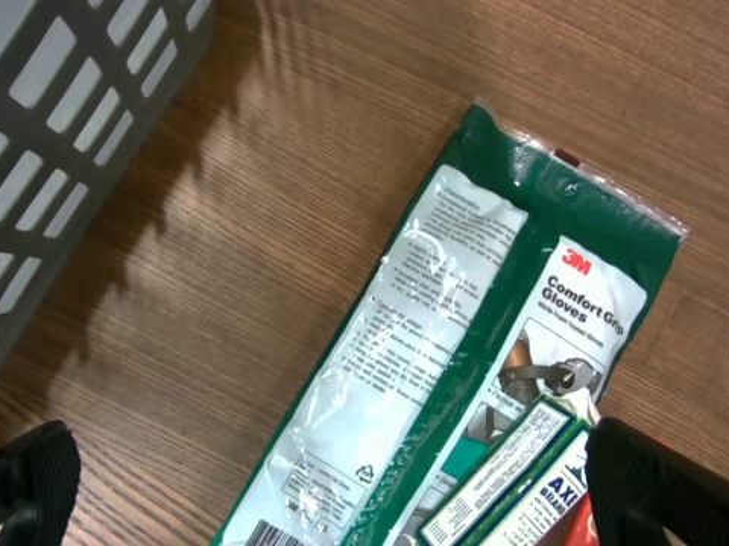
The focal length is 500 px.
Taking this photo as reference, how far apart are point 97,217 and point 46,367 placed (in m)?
0.081

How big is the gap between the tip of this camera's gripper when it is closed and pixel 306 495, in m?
0.150

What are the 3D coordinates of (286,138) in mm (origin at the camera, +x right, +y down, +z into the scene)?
(-42, -72, 264)

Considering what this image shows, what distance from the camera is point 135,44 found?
0.586 feet

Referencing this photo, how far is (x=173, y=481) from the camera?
240 mm

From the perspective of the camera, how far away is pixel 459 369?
23.7 cm

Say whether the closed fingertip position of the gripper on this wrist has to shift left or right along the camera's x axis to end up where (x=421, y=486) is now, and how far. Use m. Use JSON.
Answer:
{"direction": "right", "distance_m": 0.032}

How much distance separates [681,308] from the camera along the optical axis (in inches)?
10.75

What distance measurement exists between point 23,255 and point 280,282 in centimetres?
11.5

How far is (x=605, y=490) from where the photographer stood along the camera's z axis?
3.40 inches

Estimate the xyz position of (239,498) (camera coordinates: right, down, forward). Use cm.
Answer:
(-5.9, 10.6, 22.8)

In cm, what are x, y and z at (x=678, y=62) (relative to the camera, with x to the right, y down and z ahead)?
(17.8, -12.0, 28.9)

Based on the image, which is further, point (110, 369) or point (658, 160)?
point (658, 160)

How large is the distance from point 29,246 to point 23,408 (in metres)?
0.104

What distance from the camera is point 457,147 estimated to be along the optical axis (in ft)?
0.867

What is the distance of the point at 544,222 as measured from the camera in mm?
256

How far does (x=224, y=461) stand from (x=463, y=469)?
11.7 centimetres

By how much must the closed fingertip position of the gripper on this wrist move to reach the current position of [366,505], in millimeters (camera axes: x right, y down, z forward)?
(7, 73, 131)

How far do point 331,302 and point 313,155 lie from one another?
0.080m

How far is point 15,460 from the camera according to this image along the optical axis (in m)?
0.072

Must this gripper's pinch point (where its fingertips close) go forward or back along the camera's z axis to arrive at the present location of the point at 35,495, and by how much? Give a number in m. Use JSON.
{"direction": "back", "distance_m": 0.018}

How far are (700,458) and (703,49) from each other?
228mm

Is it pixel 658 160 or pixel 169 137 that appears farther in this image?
pixel 658 160

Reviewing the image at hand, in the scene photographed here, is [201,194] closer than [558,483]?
No

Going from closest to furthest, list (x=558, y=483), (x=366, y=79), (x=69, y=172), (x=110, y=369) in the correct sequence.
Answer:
(x=69, y=172), (x=558, y=483), (x=110, y=369), (x=366, y=79)

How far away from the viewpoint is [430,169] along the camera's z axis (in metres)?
0.261

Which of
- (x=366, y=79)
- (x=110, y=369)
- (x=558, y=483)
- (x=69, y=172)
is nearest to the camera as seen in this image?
(x=69, y=172)
